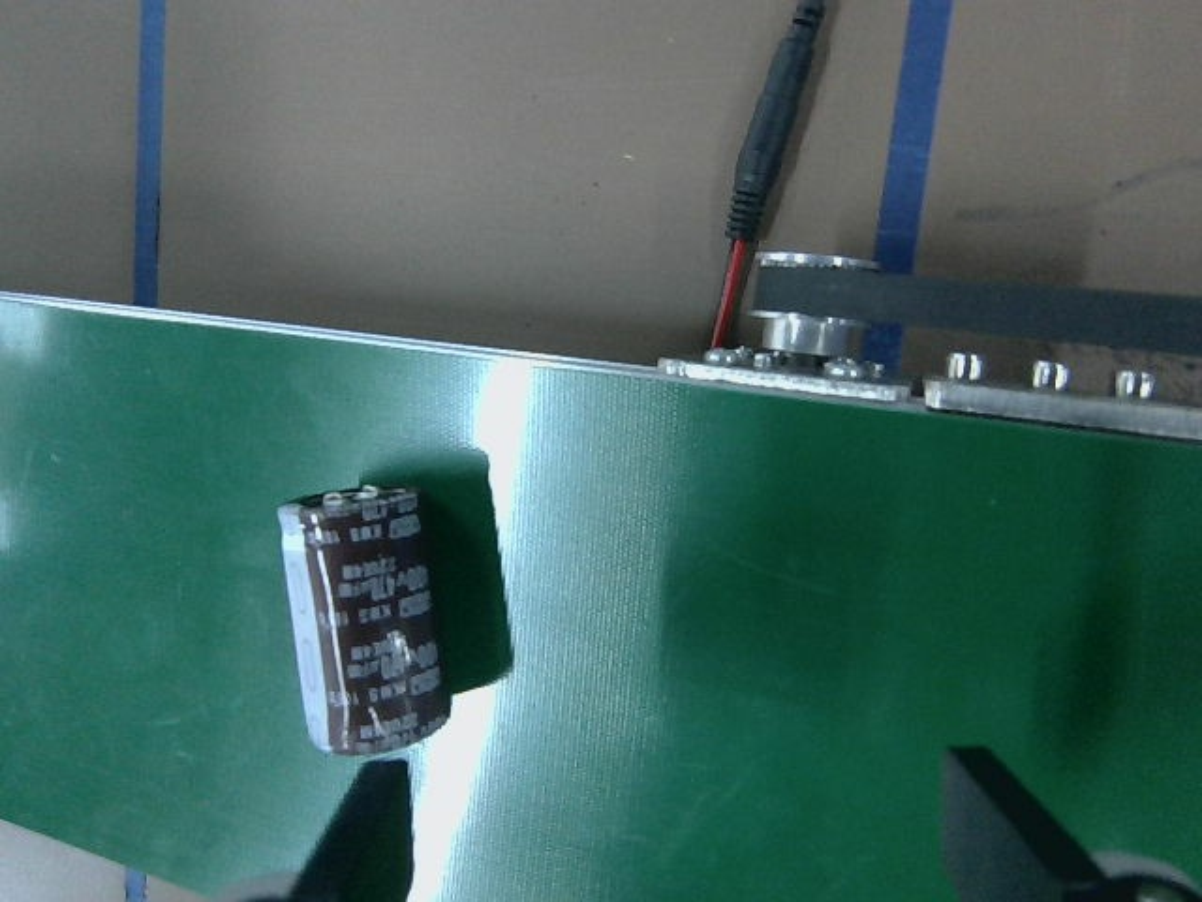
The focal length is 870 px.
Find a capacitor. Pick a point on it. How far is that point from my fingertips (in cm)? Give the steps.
Where the fingertips would meet: pixel (670, 772), depth ≈ 16.0 cm
Capacitor: pixel (372, 690), depth ≈ 18.6 cm
Ahead = object depth - fingertip depth = 18.6 - 16.0 = 2.6 cm
Right of the fingertips ≈ -6.2 cm
Down from the fingertips ≈ -0.7 cm
Straight-line distance = √(ahead² + right² + down²) = √(2.6² + (-6.2)² + (-0.7)²) = 6.8 cm
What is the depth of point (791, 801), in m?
0.18
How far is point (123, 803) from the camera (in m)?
0.24
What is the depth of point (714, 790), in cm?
18.2
